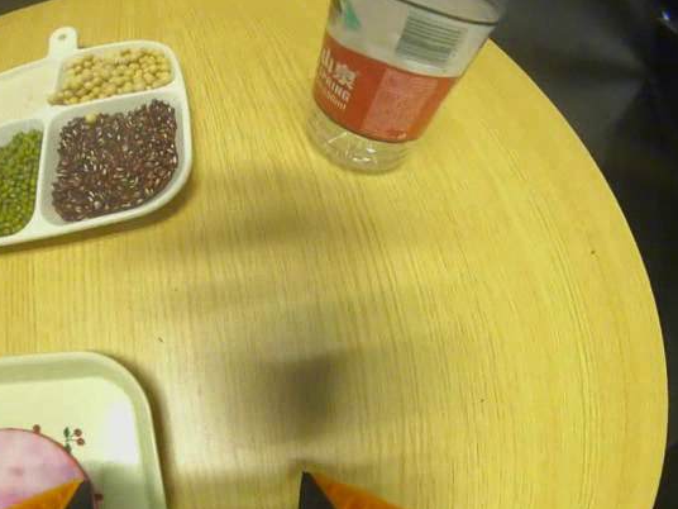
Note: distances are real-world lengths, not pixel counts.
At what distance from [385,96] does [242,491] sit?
19.1 centimetres

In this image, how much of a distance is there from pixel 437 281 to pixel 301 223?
73 mm

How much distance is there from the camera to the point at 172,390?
0.480 ft

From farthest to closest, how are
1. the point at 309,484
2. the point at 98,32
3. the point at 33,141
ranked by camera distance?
the point at 98,32
the point at 33,141
the point at 309,484

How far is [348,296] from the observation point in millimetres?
183

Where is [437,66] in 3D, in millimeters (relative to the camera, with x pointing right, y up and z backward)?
(43, 78, -132)

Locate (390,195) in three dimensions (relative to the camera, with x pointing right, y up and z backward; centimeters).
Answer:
(2.8, 3.5, -21.2)

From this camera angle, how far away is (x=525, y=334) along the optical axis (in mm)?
200

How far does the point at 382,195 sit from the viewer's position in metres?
0.211

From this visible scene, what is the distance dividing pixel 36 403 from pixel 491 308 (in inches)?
8.89

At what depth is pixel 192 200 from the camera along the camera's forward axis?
0.605 ft

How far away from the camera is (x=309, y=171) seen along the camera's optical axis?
0.206 metres

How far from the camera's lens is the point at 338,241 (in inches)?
7.60

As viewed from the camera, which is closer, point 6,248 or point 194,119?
point 6,248

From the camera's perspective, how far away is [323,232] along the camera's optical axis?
19.3 centimetres

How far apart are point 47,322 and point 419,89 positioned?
0.196 m

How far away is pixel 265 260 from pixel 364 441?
101 millimetres

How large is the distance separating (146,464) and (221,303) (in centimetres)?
8.5

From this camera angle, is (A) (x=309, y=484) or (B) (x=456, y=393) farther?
(B) (x=456, y=393)

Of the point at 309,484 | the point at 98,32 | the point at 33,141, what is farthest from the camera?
the point at 98,32

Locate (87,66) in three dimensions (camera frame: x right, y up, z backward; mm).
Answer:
(-138, 144, -195)

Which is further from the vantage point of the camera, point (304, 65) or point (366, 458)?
point (304, 65)

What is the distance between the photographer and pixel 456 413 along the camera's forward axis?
0.173 metres
